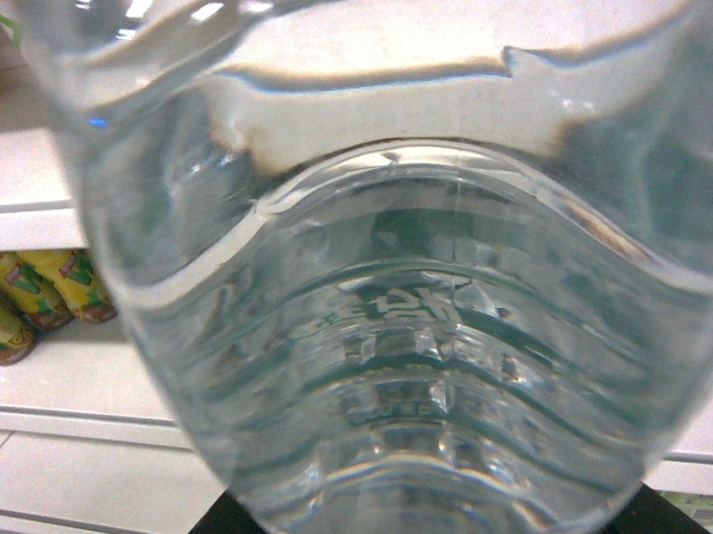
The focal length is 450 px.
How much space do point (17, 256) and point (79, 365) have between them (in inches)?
6.52

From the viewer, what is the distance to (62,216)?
0.924 ft

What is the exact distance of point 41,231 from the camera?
11.85 inches

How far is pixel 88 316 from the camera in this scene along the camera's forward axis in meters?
0.635

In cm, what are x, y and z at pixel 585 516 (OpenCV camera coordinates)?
(3.5, 3.9, 7.0)

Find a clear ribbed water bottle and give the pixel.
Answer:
[380,277]

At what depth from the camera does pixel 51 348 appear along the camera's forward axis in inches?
24.98

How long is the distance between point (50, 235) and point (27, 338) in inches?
17.28

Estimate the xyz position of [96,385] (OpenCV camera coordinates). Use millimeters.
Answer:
(-342, 141, 565)

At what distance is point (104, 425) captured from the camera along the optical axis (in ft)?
1.723

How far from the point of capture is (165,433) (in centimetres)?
50.3

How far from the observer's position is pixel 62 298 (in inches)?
25.74

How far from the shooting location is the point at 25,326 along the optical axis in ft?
2.068
